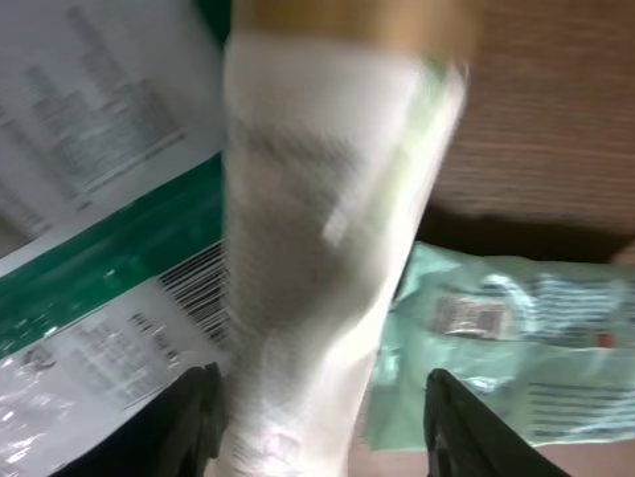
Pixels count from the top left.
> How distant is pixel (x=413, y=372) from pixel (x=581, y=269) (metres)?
~0.072 metres
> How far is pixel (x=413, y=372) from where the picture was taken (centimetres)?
~14.5 centimetres
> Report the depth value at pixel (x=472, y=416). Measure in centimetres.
~7.0 centimetres
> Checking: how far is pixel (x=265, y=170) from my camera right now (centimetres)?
~9.4 centimetres
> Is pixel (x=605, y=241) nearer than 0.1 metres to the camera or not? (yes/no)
no
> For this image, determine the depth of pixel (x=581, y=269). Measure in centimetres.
~15.5 centimetres
